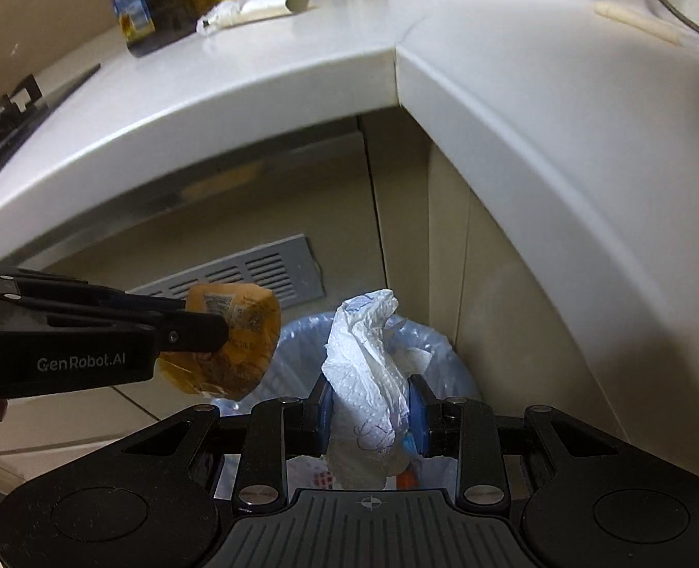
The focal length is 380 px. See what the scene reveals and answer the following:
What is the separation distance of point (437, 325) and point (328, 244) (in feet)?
0.500

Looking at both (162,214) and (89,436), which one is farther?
(89,436)

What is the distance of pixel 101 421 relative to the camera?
440 millimetres

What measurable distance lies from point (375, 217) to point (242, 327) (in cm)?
15.5

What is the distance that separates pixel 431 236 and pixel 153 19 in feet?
1.438

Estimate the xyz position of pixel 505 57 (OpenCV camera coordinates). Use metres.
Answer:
(0.077, -0.116, 0.161)

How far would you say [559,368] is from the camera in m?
0.152

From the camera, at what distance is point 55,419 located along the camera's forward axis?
0.421 metres

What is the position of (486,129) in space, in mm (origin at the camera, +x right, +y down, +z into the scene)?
(47, -54, 121)

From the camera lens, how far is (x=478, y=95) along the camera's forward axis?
0.132 m

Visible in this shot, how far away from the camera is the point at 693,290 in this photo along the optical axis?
63 mm

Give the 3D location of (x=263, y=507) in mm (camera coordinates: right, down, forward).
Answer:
(-15, 37, 55)

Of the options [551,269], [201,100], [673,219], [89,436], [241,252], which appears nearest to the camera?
[673,219]

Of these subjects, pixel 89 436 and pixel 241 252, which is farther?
pixel 89 436

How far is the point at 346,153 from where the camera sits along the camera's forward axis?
253 mm

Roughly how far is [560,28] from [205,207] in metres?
0.293

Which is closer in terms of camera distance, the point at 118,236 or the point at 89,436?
the point at 118,236

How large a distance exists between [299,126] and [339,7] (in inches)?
8.30

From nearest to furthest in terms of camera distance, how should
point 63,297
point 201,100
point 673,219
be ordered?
point 673,219, point 63,297, point 201,100

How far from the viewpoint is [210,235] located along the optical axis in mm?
281

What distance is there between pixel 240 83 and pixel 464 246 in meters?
0.173

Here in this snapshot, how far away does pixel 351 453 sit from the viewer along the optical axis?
11.9 centimetres

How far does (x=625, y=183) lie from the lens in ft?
0.294
